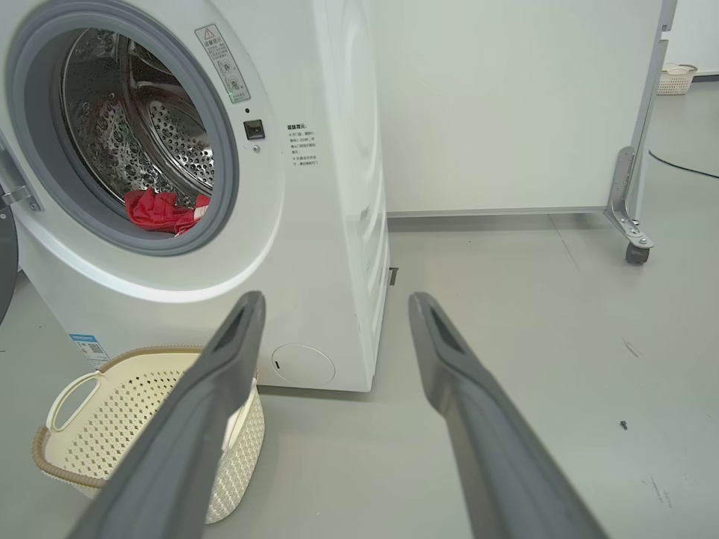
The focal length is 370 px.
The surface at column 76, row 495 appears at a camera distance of 51 centimeters.
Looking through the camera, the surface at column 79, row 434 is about 49 centimeters away.
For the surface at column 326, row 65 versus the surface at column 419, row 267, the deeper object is the surface at column 419, row 267.
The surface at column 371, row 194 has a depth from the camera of 64 centimeters.
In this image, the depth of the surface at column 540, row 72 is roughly 84 centimeters.
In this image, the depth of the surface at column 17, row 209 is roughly 51 centimeters.
